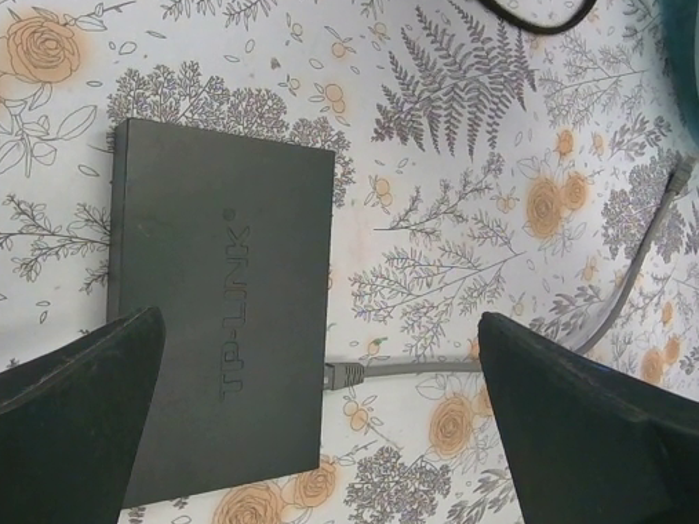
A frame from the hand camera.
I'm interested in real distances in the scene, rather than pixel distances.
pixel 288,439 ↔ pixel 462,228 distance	7 inches.
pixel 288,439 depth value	10 inches.
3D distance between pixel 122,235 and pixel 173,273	1 inch.
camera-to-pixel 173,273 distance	9 inches.
